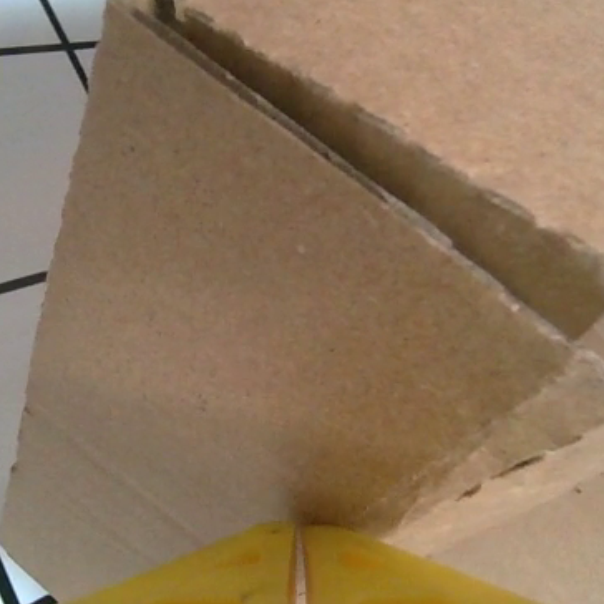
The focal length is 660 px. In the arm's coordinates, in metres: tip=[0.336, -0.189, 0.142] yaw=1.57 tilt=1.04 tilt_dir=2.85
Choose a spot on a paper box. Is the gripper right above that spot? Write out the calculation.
Paper box: at (312, 296)
Spot straight below the gripper: (302, 554)
Gap right in the picture ≈ -0.015 m
Gap up in the picture ≈ 0.021 m
Picture right, in the arm's axes = (cos(yaw), sin(yaw)) = (cos(1.57), sin(1.57)) = (0.001, 1.000)
Picture up, in the arm's axes = (-sin(yaw), cos(yaw)) = (-1.000, 0.001)
Move = gap right × picture right + gap up × picture up = -0.015 × (0.001, 1.000) + 0.021 × (-1.000, 0.001) = (-0.021, -0.015) m
Target = tip + move = (0.336, -0.189) + (-0.021, -0.015) = (0.315, -0.204) m
Distance to move = √((-0.021)² + (-0.015)²) = 0.026 m
Lined up (within 0.02 m)? 0.026 ≥ 0.02, so no
